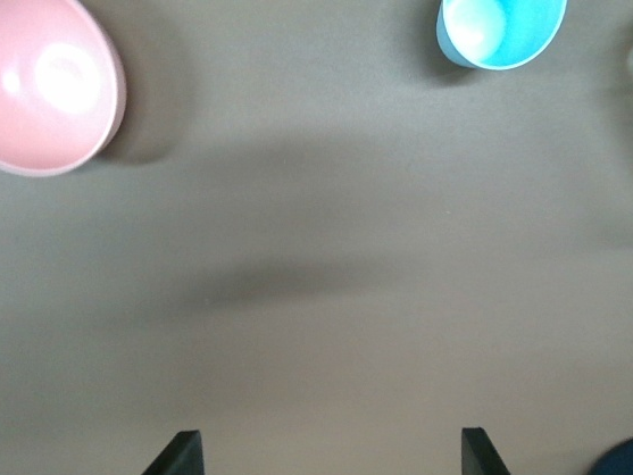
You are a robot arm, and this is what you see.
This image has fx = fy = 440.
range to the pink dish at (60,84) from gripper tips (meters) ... 0.364
